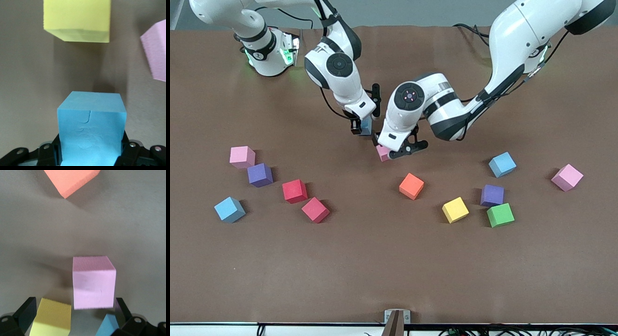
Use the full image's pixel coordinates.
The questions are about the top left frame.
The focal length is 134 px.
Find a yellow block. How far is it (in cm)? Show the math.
Pixel: (76, 21)
Edges: (43, 21), (110, 21)
Size in the image = 110 - 43 = 67 px
True size ~ 6.2 cm
Depth = focal length * true size / size in the image = 134 * 6.2 / 67 = 12.4 cm
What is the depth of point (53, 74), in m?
0.190
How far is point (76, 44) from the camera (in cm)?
18.2
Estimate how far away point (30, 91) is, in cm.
19.5
